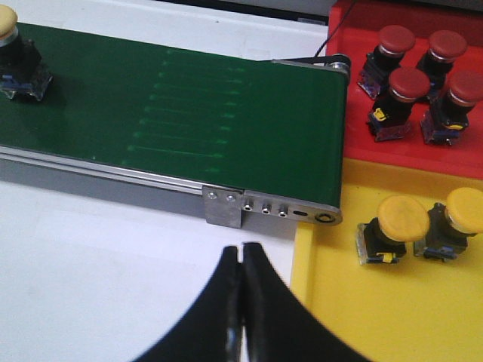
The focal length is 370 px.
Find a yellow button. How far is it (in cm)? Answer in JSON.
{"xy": [403, 218], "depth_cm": 27.7}
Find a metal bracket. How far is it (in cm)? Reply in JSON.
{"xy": [222, 201], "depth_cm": 31.3}
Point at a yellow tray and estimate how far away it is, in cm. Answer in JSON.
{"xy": [415, 309], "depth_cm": 31.7}
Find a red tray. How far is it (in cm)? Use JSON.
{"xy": [355, 39], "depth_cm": 49.8}
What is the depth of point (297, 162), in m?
0.311
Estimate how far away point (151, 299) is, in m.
0.319
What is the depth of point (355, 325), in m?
0.309
